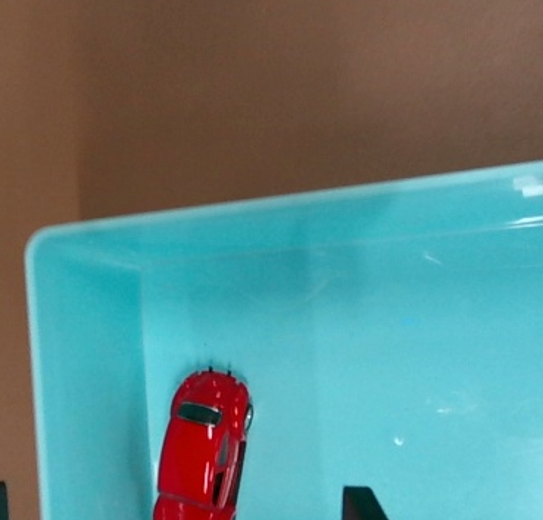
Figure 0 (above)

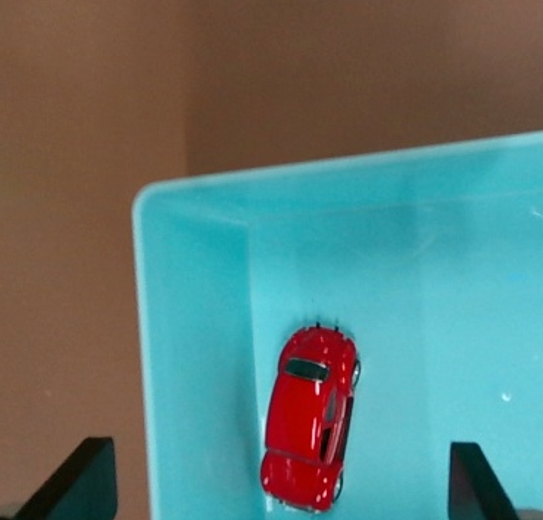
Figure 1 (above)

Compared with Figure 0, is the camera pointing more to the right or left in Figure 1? left
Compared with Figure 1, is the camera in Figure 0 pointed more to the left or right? right
